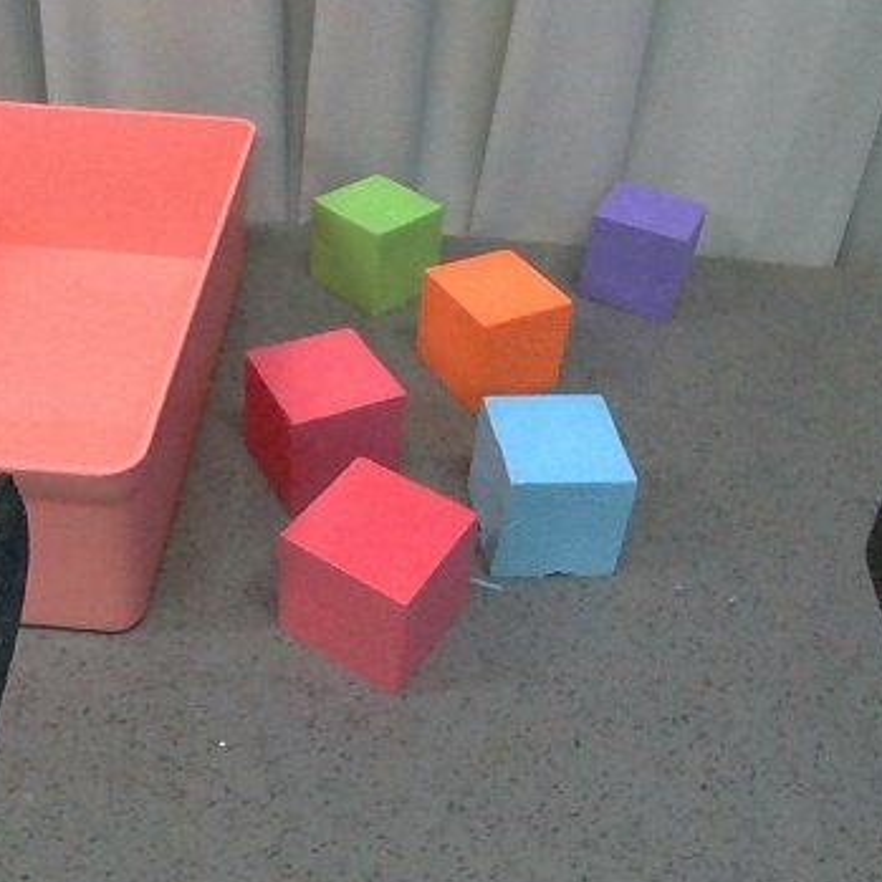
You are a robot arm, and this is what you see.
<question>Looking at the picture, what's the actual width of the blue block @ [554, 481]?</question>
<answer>About 81 millimetres across.</answer>
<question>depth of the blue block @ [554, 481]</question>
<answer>Roughly 432 millimetres.</answer>
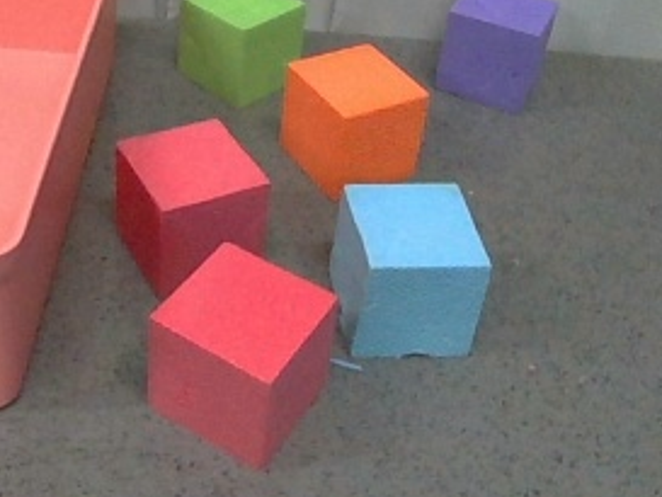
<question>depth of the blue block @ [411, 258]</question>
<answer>Roughly 436 millimetres.</answer>
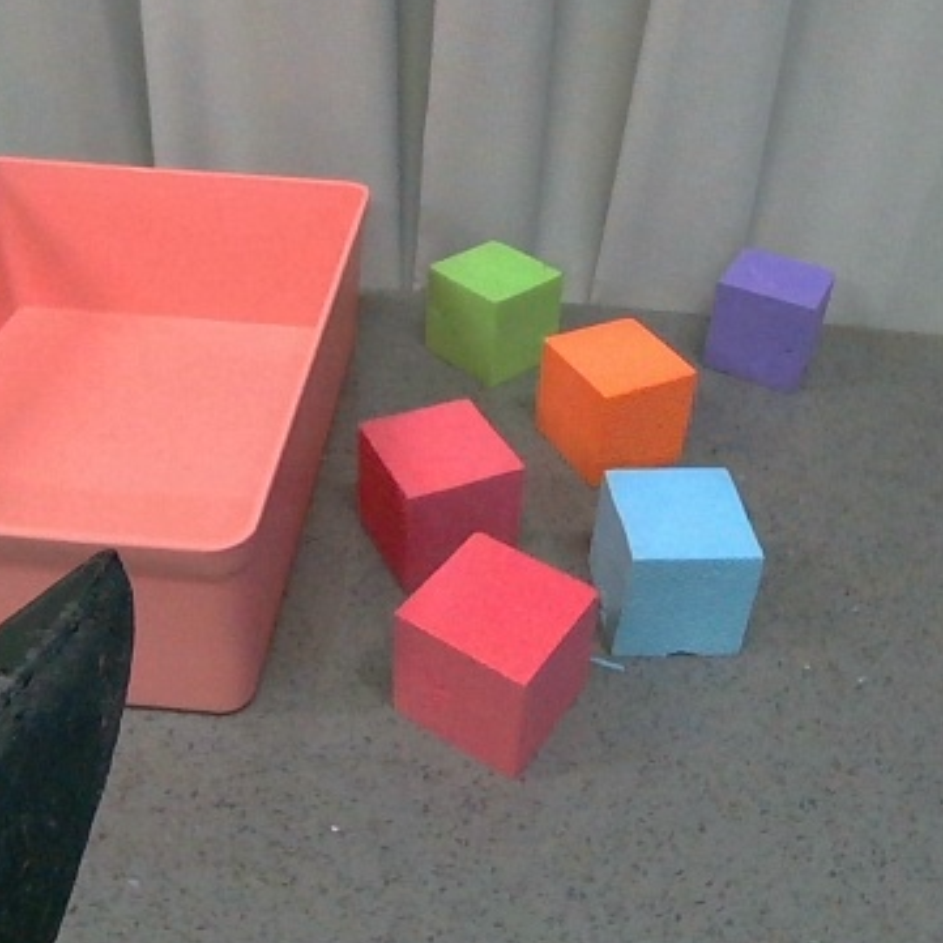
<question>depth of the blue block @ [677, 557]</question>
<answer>Roughly 432 millimetres.</answer>
